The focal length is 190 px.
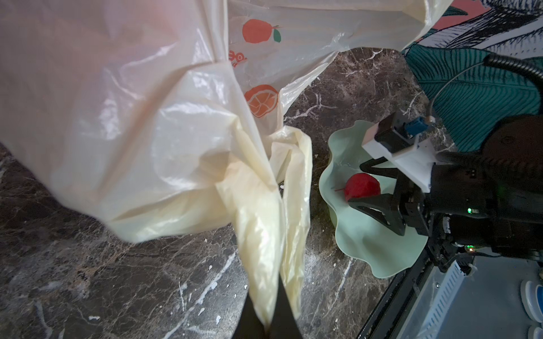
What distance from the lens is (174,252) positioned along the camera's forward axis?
23.0 cm

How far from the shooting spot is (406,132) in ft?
0.673

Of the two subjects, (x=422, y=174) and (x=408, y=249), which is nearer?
(x=422, y=174)

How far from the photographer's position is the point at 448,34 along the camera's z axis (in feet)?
1.713

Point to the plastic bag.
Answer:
(117, 117)

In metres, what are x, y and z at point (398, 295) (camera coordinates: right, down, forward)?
(0.240, 0.222, 0.344)

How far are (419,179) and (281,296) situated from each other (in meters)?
0.221

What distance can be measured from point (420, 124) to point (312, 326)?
283 millimetres

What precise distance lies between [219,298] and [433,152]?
0.303 meters

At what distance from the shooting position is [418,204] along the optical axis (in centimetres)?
21.5

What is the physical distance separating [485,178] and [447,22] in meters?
0.569

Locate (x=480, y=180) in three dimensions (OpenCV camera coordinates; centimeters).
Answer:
(21.2, 1.5, 18.8)

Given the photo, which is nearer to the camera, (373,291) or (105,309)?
(105,309)

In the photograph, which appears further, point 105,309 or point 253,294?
point 105,309

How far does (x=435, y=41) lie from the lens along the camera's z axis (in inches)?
21.49

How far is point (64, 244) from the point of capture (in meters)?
0.195

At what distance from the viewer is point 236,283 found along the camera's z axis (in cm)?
24.7

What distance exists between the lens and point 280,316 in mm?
63
